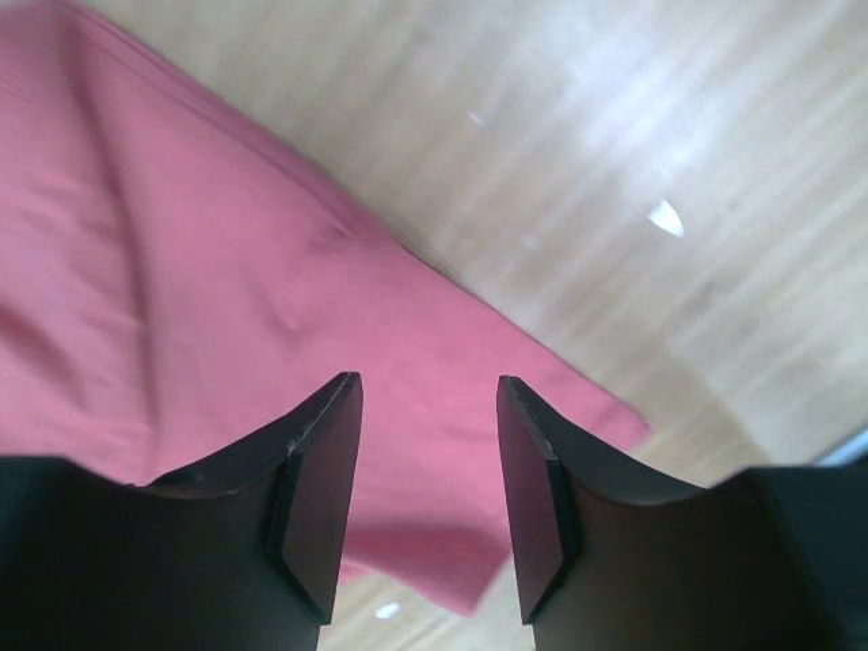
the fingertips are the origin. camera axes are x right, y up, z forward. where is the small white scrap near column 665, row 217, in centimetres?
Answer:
9.8, 6.2, 7.0
